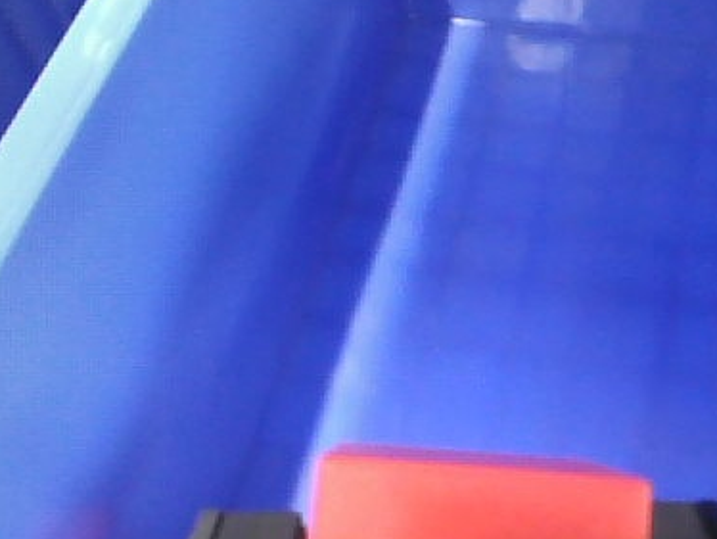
The photo places the spot at pixel [681, 311] at a depth of 389 mm.
The range from the camera to the spot at pixel [347, 522] is 97 mm.
Relative to the camera, the spot at pixel [401, 183] sits at a depth of 453 mm.
The spot at pixel [305, 403] appears at a camera distance of 392 mm.
The spot at pixel [227, 185] is at a depth of 335 mm.
